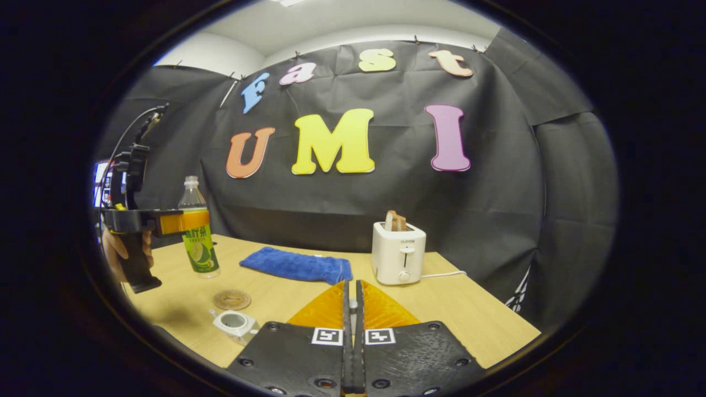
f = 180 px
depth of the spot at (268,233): 829 millimeters
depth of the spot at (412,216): 649 millimeters
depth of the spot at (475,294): 333 millimeters
